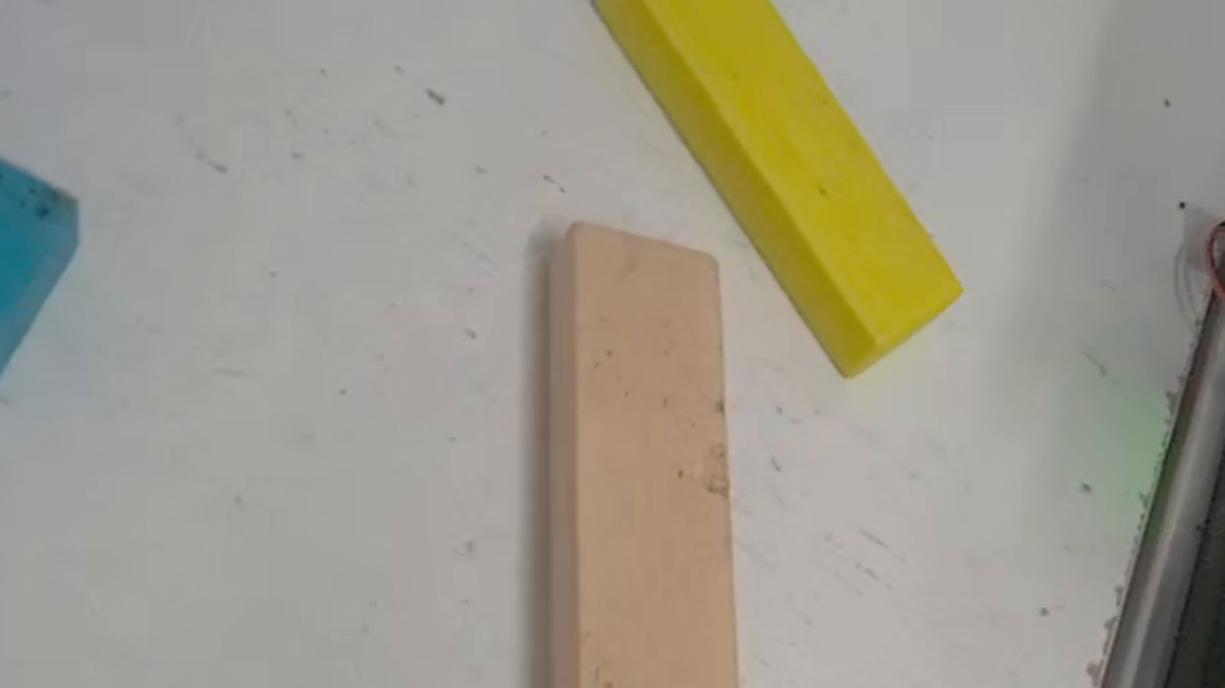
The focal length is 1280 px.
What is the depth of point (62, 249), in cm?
19.0
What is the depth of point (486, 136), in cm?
24.2
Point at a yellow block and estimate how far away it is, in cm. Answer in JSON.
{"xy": [773, 138], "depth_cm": 25.6}
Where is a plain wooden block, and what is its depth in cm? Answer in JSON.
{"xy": [644, 631], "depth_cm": 21.0}
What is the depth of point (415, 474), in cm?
21.5
